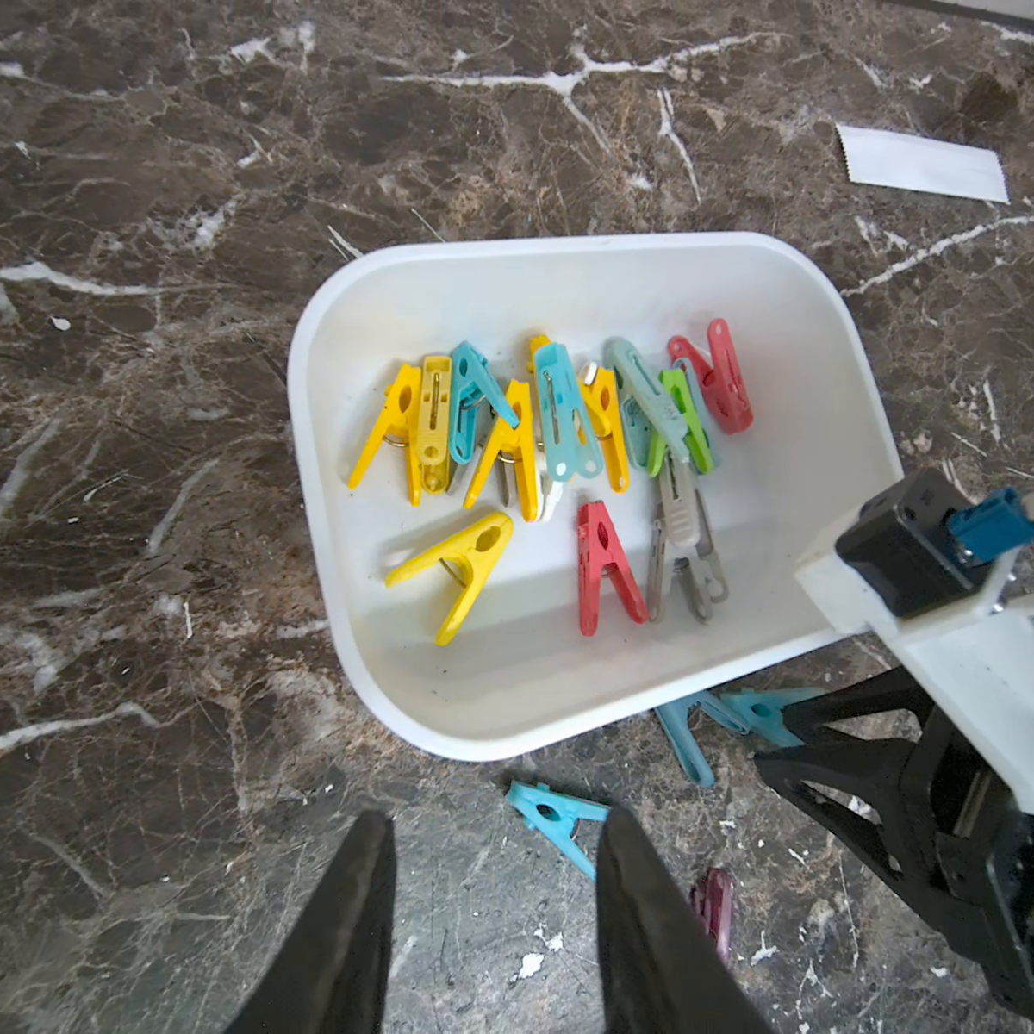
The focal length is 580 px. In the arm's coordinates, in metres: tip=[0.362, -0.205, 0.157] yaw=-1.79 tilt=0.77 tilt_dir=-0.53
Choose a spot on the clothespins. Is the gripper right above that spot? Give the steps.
Clothespins: pixel (569, 420)
Spot straight below the gripper: (386, 749)
Error right in the image ≈ 0.064 m
Error up in the image ≈ 0.121 m
Image right, in the arm's axes = (cos(yaw), sin(yaw)) = (cos(-1.79), sin(-1.79)) = (-0.217, -0.976)
Image up, in the arm's axes = (-sin(yaw), cos(yaw)) = (0.976, -0.217)
Move = error right × image right + error up × image up = 0.064 × (-0.217, -0.976) + 0.121 × (0.976, -0.217) = (0.104, -0.089) m
New position = tip + move = (0.362, -0.205) + (0.104, -0.089) = (0.466, -0.294) m
Length of the move = √(0.104² + (-0.089)²) = 0.137 m
Lined up (within 0.02 m)? 0.137 ≥ 0.02, so no
